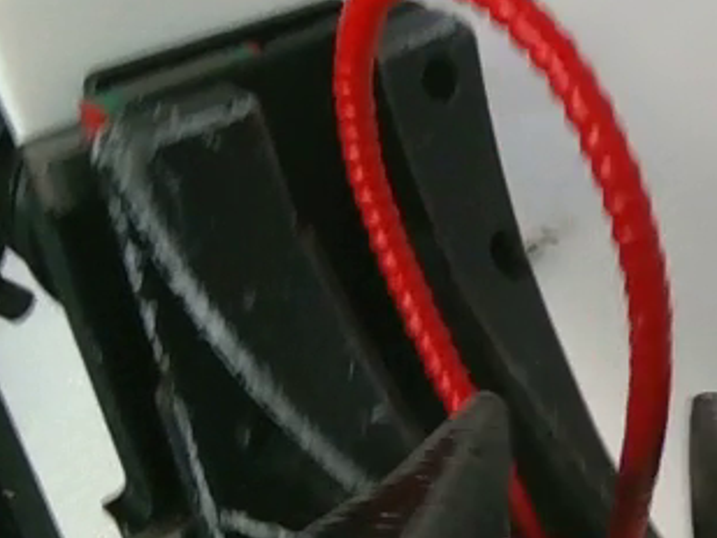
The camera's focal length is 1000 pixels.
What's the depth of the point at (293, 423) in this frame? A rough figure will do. roughly 6 inches
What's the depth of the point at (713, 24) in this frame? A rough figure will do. roughly 18 inches
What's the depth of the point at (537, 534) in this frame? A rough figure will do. roughly 6 inches
